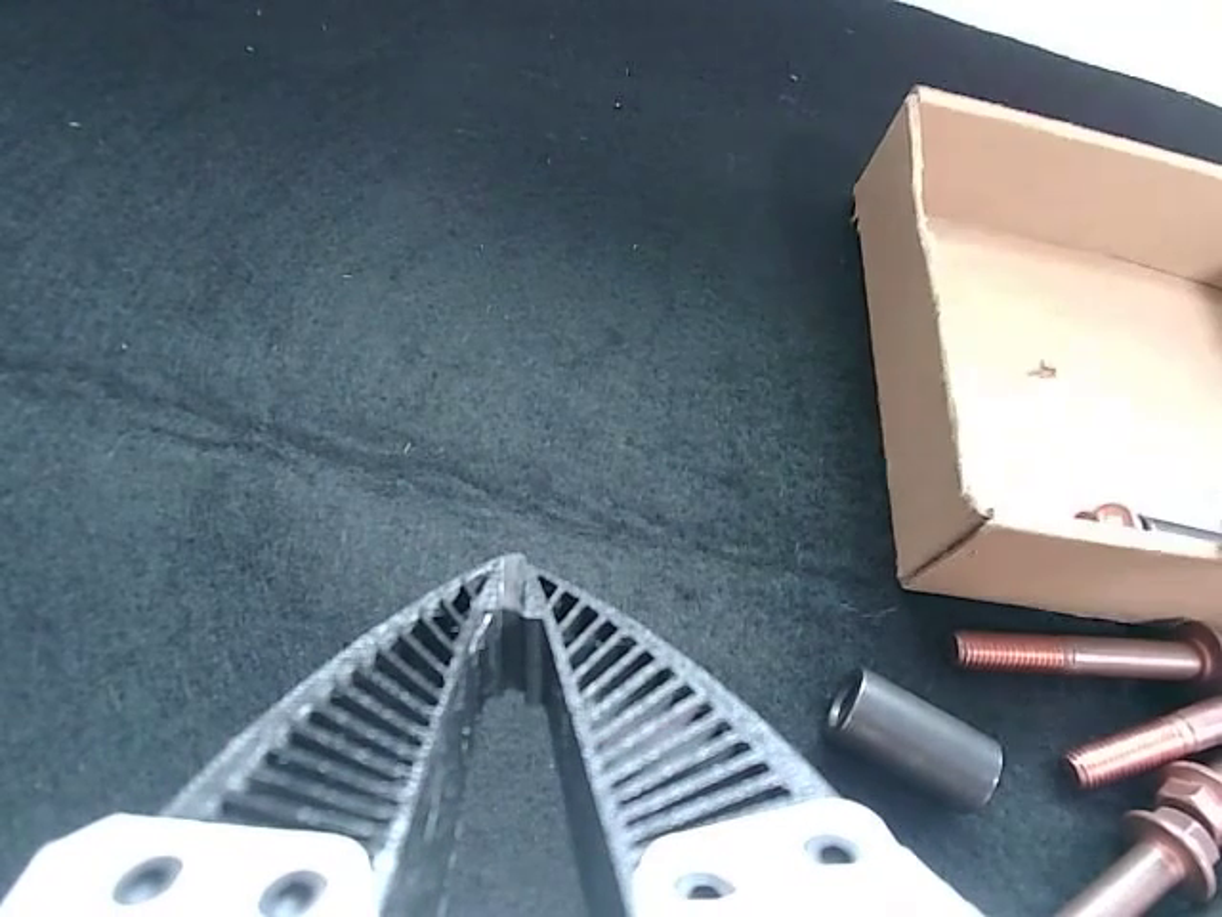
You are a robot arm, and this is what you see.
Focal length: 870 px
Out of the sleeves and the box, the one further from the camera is the box.
